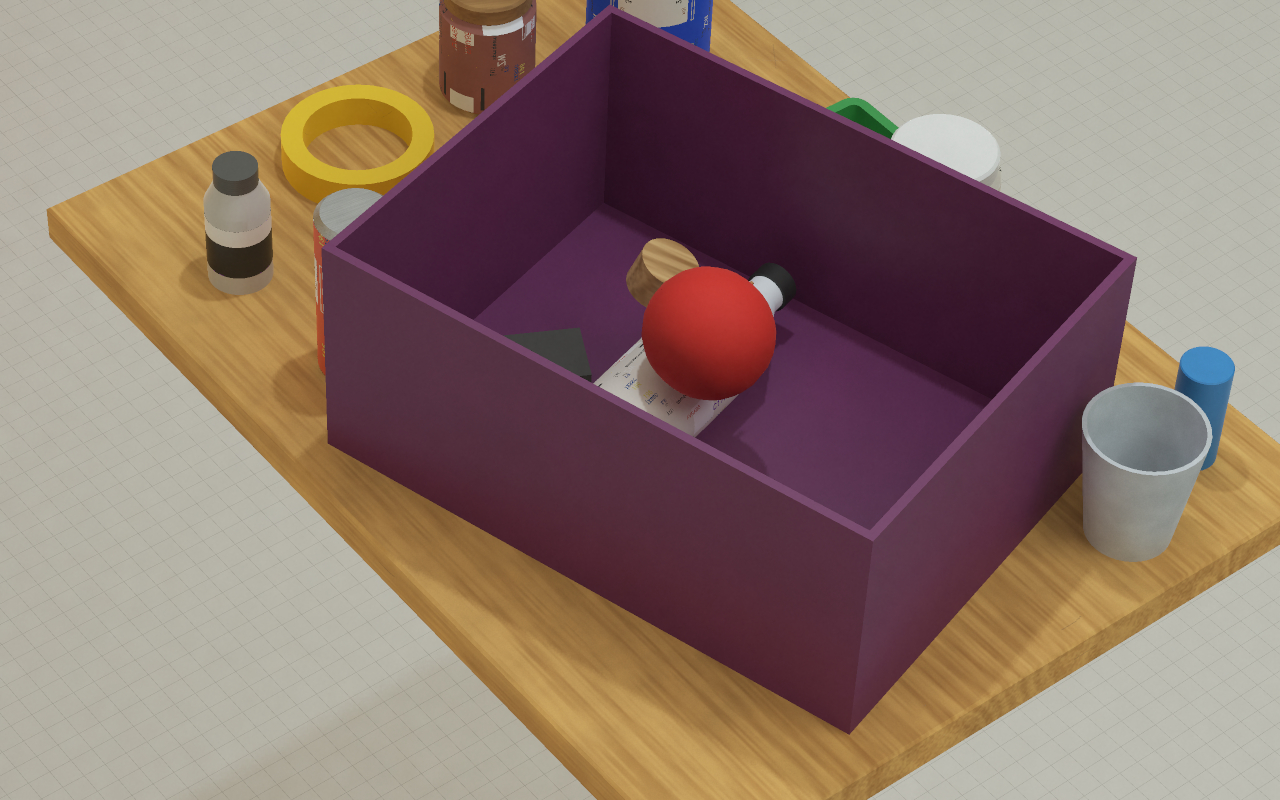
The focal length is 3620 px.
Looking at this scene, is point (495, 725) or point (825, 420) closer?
point (825, 420)

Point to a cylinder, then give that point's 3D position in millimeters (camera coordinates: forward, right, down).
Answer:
(657, 267), at (2310, 11, -84)

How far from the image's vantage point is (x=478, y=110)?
8.368ft

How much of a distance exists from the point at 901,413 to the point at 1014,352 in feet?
0.280

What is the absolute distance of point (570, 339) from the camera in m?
2.340

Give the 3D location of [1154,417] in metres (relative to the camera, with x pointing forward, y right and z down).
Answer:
(2.274, 0.323, 0.011)

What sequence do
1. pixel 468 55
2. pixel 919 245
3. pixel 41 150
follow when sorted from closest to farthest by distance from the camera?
pixel 919 245, pixel 468 55, pixel 41 150

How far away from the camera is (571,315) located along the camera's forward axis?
2.414 meters

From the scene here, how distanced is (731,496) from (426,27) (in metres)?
2.070

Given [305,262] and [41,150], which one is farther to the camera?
[41,150]

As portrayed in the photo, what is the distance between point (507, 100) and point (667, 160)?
160mm

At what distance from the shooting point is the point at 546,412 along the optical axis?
216.5 cm

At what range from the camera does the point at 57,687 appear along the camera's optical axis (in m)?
3.387

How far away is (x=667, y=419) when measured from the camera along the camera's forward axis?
7.445ft

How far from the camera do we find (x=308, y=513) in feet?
11.670

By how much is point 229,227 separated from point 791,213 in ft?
1.211

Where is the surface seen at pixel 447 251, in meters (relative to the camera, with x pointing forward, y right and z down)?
(2.333, -0.124, -0.096)

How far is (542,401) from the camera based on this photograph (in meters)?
2.161
